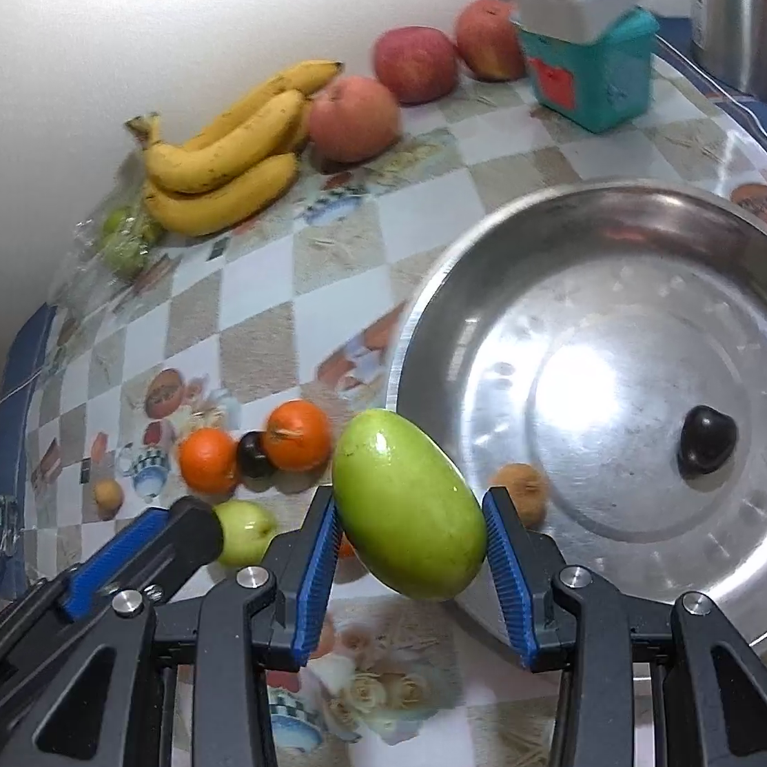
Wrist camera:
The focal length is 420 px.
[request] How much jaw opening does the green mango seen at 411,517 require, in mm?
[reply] approx. 34 mm
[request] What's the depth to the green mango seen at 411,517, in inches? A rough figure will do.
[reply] approx. 4 in
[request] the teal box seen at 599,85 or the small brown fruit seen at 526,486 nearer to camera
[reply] the small brown fruit
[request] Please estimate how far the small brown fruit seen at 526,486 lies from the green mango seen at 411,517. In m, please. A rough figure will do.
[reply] approx. 0.08 m
